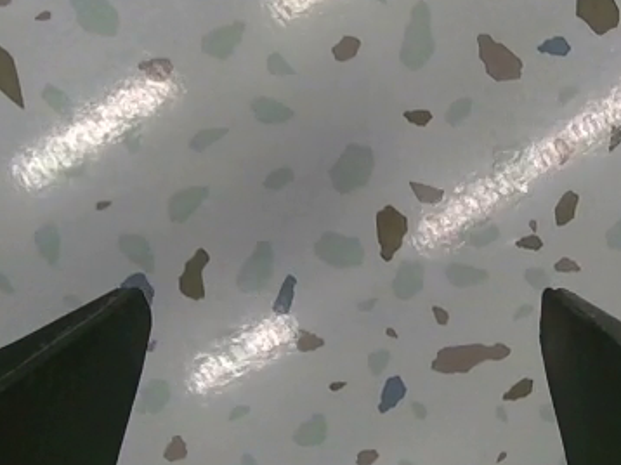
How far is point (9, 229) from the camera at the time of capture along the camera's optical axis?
0.820ft

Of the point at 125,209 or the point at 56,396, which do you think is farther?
the point at 125,209

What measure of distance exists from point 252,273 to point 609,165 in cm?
14.0

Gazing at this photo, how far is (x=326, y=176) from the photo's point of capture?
246mm

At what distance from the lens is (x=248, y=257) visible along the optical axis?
0.830ft

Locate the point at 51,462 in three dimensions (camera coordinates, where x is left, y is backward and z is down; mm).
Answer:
(40, -110, 35)

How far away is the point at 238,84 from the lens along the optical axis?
9.35 inches

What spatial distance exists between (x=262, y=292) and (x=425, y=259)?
0.204 feet

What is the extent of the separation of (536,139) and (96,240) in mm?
164

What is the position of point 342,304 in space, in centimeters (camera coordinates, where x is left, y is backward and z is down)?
(-1.2, -25.8, 2.7)

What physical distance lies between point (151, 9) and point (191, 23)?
0.014 metres

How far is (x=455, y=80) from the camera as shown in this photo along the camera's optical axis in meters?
0.238

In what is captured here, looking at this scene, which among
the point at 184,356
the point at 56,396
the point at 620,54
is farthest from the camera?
the point at 184,356

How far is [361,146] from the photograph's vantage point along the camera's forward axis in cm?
24.3

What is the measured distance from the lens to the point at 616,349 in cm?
10.2

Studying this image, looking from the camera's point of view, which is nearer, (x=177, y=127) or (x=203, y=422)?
(x=177, y=127)

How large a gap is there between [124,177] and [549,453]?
0.200 metres

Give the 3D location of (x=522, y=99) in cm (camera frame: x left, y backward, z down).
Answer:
(-7.8, -23.9, -4.9)

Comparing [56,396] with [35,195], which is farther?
[35,195]

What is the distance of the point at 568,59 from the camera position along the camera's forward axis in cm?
23.6

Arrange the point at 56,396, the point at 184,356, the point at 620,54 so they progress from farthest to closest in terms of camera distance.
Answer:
the point at 184,356 > the point at 620,54 > the point at 56,396

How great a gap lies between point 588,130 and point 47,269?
0.204 m

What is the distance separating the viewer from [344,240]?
9.91 inches
